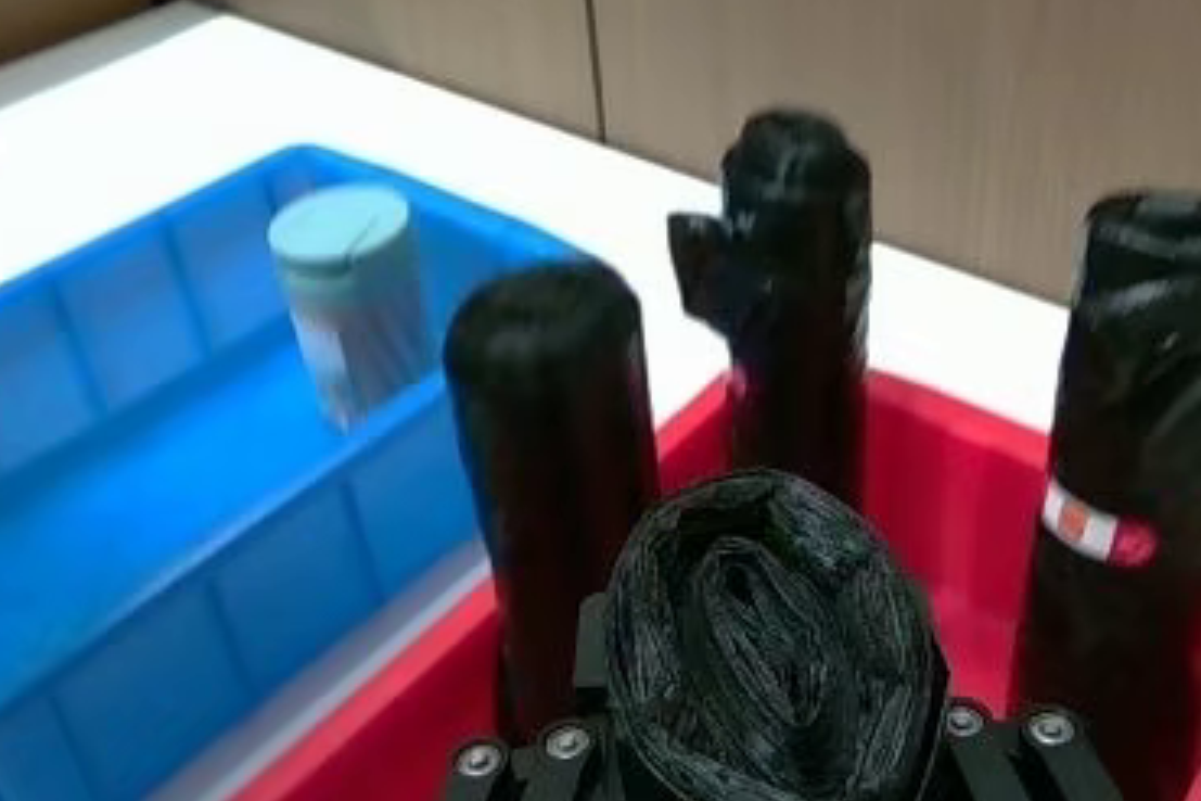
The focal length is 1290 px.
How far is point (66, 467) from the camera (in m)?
0.47
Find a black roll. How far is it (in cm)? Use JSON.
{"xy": [779, 675], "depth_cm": 13.5}
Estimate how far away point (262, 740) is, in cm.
36.8
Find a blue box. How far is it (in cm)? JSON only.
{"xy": [69, 519], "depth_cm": 44.5}
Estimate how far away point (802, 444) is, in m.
0.36
